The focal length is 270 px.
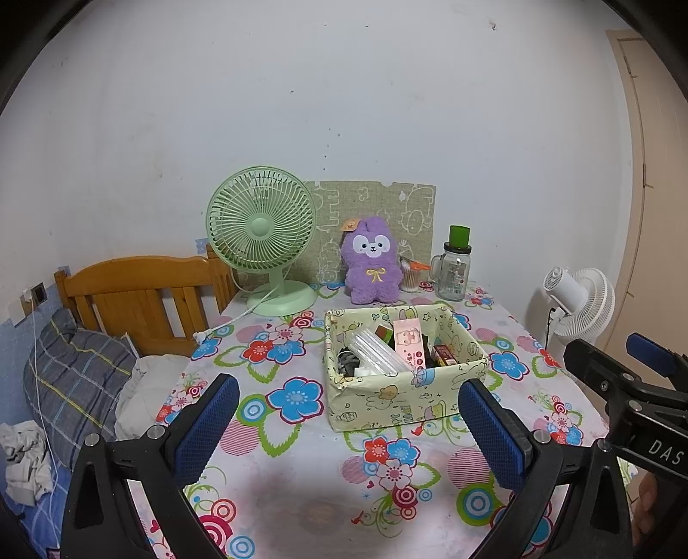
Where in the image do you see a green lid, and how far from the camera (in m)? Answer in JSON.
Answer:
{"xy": [459, 236], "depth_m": 0.583}

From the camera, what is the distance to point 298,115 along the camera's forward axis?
55.1 centimetres

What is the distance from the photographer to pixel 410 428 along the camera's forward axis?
1.019 ft

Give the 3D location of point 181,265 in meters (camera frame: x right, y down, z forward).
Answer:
(-0.485, -0.105, 0.661)

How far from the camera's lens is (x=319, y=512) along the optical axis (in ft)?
0.69

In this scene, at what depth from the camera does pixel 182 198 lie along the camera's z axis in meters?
0.61

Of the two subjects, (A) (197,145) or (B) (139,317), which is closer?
(A) (197,145)

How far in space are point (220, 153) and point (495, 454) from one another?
0.78 m

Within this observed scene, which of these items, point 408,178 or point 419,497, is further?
point 408,178

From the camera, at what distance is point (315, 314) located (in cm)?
59.4

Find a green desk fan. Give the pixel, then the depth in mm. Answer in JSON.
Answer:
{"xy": [262, 231], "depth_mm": 455}

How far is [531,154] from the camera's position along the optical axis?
0.60 metres

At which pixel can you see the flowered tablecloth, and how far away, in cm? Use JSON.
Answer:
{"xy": [301, 485], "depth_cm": 24.0}

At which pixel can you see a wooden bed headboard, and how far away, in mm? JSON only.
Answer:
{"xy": [142, 297], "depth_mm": 699}

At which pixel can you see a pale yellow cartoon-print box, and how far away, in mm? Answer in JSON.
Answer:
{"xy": [400, 389], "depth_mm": 270}

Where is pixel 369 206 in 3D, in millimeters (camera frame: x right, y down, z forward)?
(60, -252, 671)

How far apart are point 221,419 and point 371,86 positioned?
2.480ft

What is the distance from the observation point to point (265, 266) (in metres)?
0.52

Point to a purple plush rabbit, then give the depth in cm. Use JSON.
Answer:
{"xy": [372, 265], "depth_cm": 61.4}

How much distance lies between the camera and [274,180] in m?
0.44

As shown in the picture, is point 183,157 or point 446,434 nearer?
point 446,434

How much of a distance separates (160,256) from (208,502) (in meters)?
0.72

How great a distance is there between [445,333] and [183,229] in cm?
73.6
